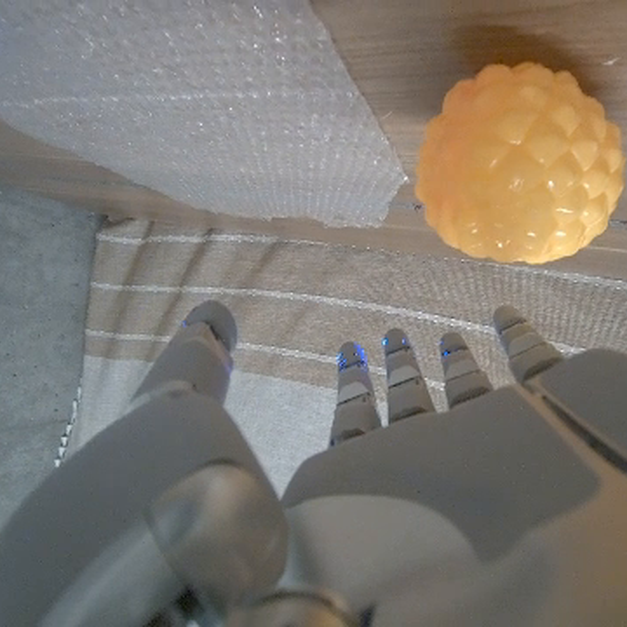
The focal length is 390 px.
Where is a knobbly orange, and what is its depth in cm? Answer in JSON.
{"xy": [519, 164], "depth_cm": 15.9}
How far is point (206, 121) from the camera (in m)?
0.31
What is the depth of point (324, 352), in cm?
78.5
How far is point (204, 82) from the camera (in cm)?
25.4
